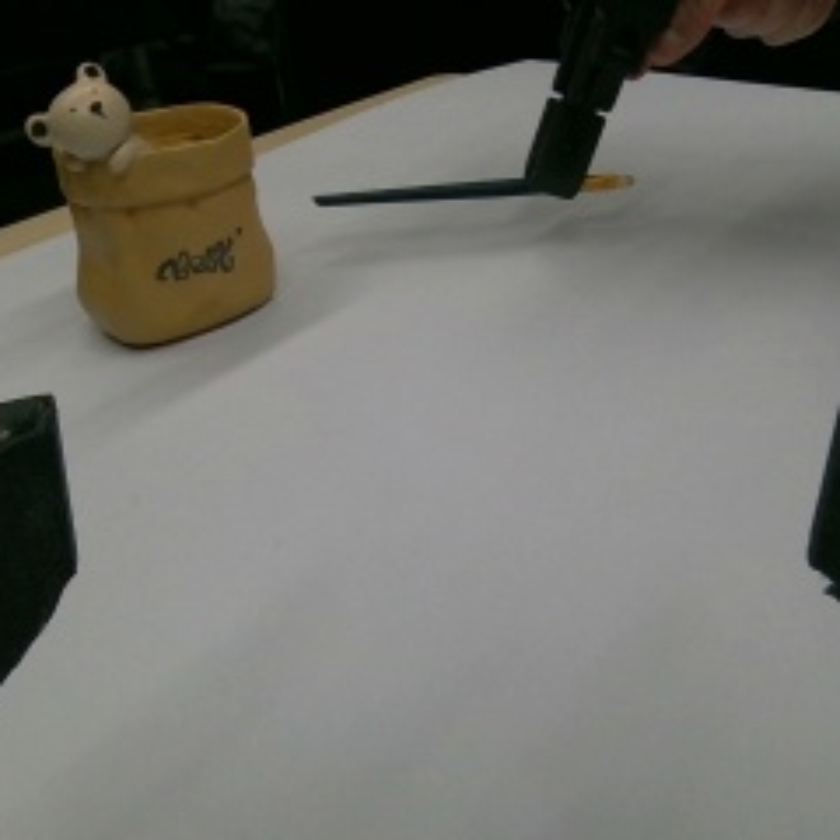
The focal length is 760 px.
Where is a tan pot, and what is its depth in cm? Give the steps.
Pixel: (169, 225)
Opposite edges: (79, 239), (256, 209)
Apparent size = √((256 − 79)² + (239 − 209)²) = 180 px
True size ≈ 6.9 cm
Distance = focal length × true size / apparent size = 760 × 6.9 / 180 = 29.1 cm
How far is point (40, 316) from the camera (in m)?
0.35
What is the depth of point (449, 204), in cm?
41.7
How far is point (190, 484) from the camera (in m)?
0.24
